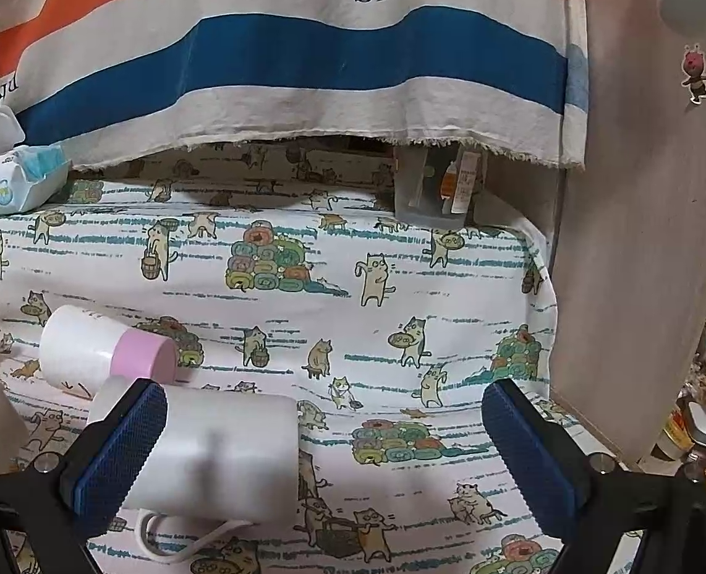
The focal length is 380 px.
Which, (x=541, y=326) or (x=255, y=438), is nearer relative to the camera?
(x=255, y=438)

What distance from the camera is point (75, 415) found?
0.239 metres

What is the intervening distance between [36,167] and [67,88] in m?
0.098

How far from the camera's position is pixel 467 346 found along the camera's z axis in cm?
39.6

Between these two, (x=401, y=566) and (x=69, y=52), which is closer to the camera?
(x=401, y=566)

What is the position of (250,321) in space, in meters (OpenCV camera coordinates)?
(-0.094, 0.032, 0.342)

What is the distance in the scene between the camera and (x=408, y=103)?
0.285 m

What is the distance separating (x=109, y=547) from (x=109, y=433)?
0.503 ft

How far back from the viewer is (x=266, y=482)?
0.164m

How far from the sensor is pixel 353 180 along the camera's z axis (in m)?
0.476

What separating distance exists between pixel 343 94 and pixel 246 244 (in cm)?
17.0

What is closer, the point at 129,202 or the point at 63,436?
the point at 63,436

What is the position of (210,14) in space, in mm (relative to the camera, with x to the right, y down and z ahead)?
(-113, -223, 236)

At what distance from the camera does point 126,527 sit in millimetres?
161

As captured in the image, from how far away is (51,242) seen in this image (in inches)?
10.88

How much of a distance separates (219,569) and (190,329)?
23.0 centimetres

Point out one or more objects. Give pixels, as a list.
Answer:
- wooden shelf panel (654, 225)

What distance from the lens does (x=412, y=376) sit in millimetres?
386
